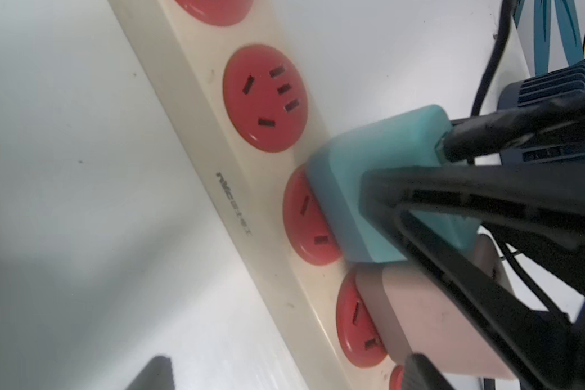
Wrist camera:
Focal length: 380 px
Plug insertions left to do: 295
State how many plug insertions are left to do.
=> 295 plug insertions
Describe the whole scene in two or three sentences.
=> A cream-colored power strip with red socket faces runs diagonally across a smooth white surface. A teal plug and a pale pink adapter sit side by side on the strip, with black gripper parts reaching in from the right. Dark cables and a dark ridged object are visible toward the upper right.
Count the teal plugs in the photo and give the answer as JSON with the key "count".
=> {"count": 1}
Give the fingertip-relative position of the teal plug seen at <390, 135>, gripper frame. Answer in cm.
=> right: 3, then up: 4, then forward: 5
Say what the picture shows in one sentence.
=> The picture shows a close-up of a cream power strip with red sockets, with a teal plug and a pink adapter on it near a black gripper.
